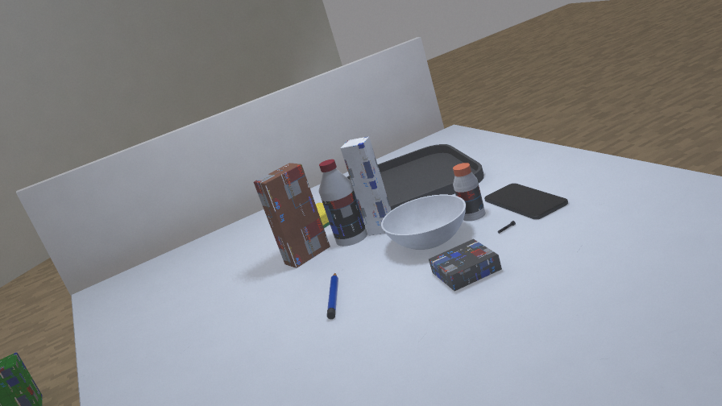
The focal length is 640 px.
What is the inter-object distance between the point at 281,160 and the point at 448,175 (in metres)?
0.45

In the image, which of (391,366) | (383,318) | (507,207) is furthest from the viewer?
(507,207)

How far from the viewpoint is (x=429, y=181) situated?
54.07 inches

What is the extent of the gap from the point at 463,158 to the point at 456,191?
286 millimetres

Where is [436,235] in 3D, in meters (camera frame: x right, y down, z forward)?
(0.123, 0.053, 1.045)

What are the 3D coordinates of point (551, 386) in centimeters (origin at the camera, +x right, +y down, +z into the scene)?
(21.1, 20.3, 70.8)

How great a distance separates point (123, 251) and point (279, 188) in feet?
1.83

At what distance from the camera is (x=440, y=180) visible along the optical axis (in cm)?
136.3

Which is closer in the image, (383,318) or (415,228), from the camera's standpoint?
(383,318)

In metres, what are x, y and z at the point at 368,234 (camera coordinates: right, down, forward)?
(0.015, 0.060, 1.215)

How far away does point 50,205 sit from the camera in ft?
4.60

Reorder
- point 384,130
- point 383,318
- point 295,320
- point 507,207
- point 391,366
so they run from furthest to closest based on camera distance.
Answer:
point 384,130, point 507,207, point 295,320, point 383,318, point 391,366

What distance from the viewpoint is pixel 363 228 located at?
120.6cm

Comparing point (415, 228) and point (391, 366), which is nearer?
point (391, 366)

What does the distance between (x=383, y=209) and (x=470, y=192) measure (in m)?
0.17

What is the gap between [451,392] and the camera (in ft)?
2.45

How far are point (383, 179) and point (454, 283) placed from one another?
1.846 ft

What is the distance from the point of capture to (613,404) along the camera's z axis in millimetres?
657

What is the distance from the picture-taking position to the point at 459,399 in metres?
0.73

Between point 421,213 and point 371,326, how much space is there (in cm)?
30.9

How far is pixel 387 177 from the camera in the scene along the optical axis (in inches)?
57.95

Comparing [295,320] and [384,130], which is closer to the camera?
[295,320]

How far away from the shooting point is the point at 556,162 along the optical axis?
1.28 m
